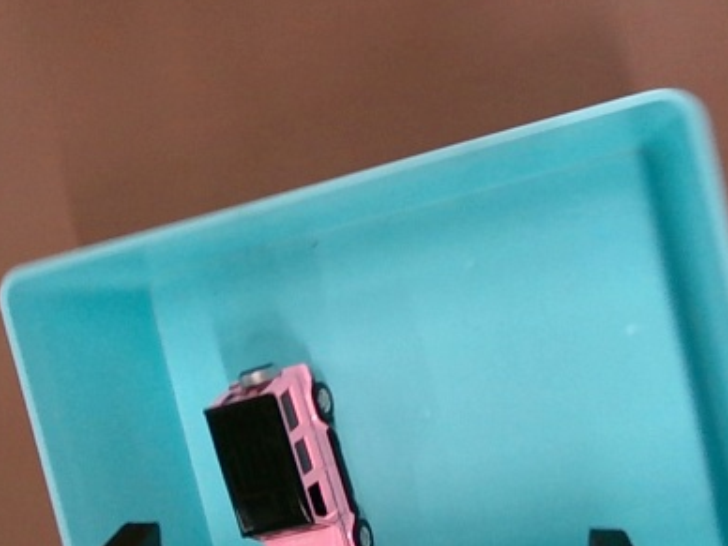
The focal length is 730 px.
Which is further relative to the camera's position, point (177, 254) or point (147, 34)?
point (147, 34)

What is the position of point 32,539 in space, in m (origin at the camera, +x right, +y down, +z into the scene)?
(-0.211, 0.171, 0.481)

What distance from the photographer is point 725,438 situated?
329mm

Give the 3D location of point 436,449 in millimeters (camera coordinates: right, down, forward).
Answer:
(39, 94, 387)

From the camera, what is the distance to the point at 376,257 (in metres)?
0.390

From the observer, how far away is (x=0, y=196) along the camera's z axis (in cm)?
46.9

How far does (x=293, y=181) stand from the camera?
0.405 meters

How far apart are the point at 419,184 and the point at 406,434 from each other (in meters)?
0.141

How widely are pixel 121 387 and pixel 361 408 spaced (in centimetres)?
12.8

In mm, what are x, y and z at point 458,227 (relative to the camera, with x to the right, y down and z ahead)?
(50, -23, 375)

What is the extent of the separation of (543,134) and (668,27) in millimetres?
112

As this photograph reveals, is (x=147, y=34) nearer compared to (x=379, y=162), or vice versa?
(x=379, y=162)

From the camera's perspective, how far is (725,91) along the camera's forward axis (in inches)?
12.99

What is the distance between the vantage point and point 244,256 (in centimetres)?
41.4

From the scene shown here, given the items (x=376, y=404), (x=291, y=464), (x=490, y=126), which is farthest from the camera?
(x=376, y=404)

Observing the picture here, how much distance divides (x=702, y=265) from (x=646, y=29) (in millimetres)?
120

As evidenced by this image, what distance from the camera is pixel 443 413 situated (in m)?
0.384

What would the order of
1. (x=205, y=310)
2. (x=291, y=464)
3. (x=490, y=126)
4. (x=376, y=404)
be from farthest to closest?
(x=205, y=310) > (x=376, y=404) > (x=490, y=126) > (x=291, y=464)

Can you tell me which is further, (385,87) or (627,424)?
(385,87)

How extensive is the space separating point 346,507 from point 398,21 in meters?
0.254

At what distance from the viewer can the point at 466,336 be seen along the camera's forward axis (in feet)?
1.238

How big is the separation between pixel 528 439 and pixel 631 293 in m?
0.092

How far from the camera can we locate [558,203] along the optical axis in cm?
35.7
